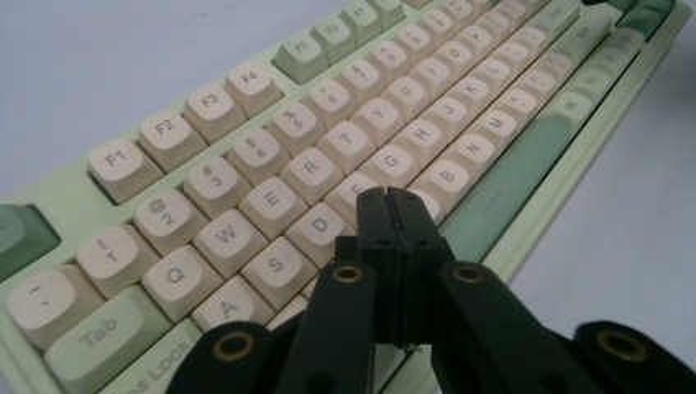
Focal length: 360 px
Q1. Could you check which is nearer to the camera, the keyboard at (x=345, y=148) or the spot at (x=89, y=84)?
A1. the keyboard at (x=345, y=148)

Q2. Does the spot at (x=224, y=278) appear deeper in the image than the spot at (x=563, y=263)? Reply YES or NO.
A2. NO

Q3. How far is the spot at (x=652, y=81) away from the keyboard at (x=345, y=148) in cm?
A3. 20.5 cm

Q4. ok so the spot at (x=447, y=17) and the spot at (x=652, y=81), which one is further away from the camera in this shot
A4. the spot at (x=652, y=81)

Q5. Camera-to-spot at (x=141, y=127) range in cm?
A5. 12.6 cm

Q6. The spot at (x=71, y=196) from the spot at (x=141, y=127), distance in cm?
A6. 3.3 cm

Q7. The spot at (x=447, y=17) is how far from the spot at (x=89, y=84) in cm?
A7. 19.2 cm

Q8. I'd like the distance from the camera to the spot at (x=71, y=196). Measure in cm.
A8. 12.1 cm

